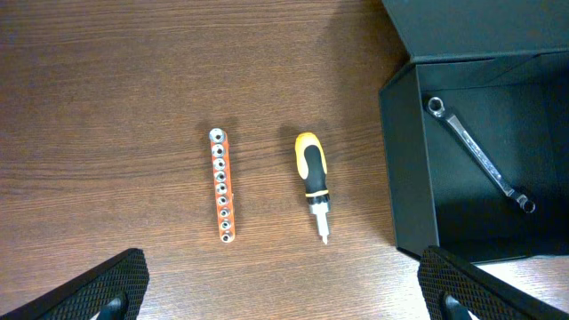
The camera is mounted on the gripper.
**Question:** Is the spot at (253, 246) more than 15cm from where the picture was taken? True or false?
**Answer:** true

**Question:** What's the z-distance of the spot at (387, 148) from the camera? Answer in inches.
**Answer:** Around 12.8in.

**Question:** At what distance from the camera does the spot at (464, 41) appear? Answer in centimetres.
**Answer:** 26.5cm or so.

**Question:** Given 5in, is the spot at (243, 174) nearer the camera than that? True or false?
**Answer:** false

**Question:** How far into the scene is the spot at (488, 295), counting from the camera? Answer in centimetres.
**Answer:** The depth is 6.5cm.

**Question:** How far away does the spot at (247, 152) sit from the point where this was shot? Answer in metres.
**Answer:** It's about 0.323m away.

